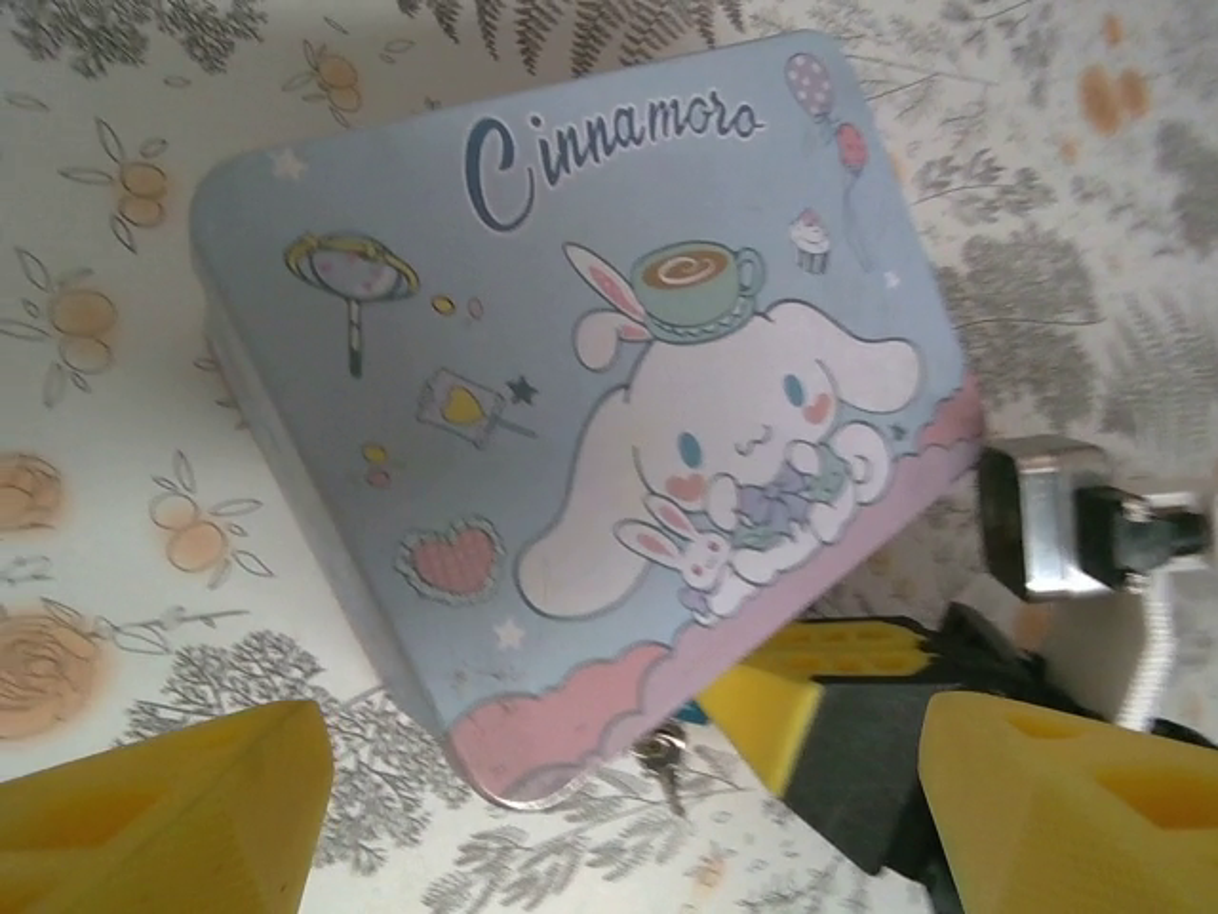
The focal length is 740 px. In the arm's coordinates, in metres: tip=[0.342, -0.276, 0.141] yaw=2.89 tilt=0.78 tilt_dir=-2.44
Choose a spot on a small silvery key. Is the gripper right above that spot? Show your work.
Small silvery key: pixel (661, 747)
Going straight down, the gripper lands at: (496, 685)
Gap right in the picture ≈ 0.083 m
Gap up in the picture ≈ -0.033 m
Picture right, in the arm's axes = (cos(yaw), sin(yaw)) = (cos(2.89), sin(2.89)) = (-0.969, 0.249)
Picture up, in the arm's axes = (-sin(yaw), cos(yaw)) = (-0.249, -0.969)
Move = gap right × picture right + gap up × picture up = 0.083 × (-0.969, 0.249) + (-0.033) × (-0.249, -0.969) = (-0.072, 0.053) m
New position = tip + move = (0.342, -0.276) + (-0.072, 0.053) = (0.270, -0.223) m
Distance to move = √((-0.072)² + 0.053²) = 0.089 m
Lined up (within 0.02 m)? 0.089 ≥ 0.02, so no
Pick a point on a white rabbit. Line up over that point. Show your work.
White rabbit: pixel (720, 423)
Going straight down, the gripper lands at: (496, 685)
Gap right in the picture ≈ 0.051 m
Gap up in the picture ≈ 0.053 m
Picture right, in the arm's axes = (cos(yaw), sin(yaw)) = (cos(2.89), sin(2.89)) = (-0.969, 0.249)
Picture up, in the arm's axes = (-sin(yaw), cos(yaw)) = (-0.249, -0.969)
Move = gap right × picture right + gap up × picture up = 0.051 × (-0.969, 0.249) + 0.053 × (-0.249, -0.969) = (-0.063, -0.039) m
New position = tip + move = (0.342, -0.276) + (-0.063, -0.039) = (0.279, -0.315) m
Distance to move = √((-0.063)² + (-0.039)²) = 0.074 m
Already lined up (within 0.02 m)? 0.074 ≥ 0.02, so no
